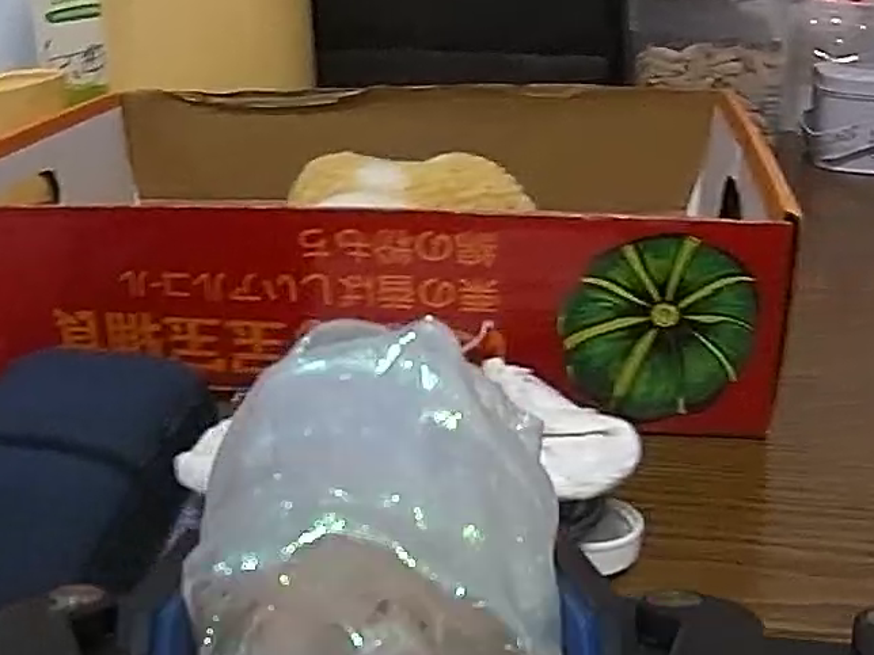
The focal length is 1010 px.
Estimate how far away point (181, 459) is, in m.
0.250
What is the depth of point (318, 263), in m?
0.302
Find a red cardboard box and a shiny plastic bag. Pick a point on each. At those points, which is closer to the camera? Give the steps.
Red cardboard box: at (144, 232), depth ≈ 31.1 cm
Shiny plastic bag: at (371, 575), depth ≈ 10.8 cm
Depths: 10.8 < 31.1
Closer to the camera: shiny plastic bag
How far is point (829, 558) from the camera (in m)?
0.237
